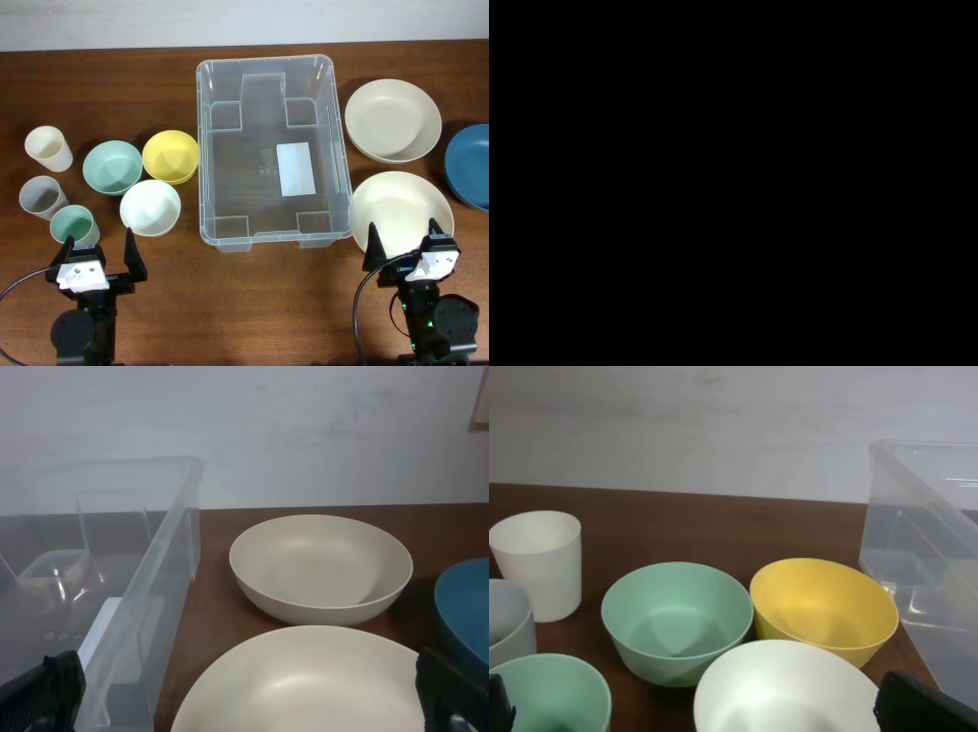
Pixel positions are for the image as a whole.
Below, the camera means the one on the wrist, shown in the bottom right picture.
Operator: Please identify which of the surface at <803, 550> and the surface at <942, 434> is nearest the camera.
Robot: surface at <803, 550>
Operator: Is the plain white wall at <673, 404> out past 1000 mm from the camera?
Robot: no
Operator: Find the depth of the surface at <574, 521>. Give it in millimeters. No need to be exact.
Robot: 339
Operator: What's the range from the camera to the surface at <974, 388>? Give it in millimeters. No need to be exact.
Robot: 549
